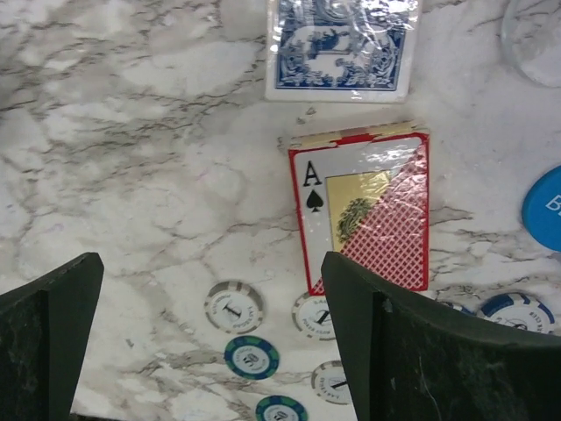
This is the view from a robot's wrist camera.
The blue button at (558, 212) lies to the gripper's right.
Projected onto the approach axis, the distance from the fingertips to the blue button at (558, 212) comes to 1.6 in.
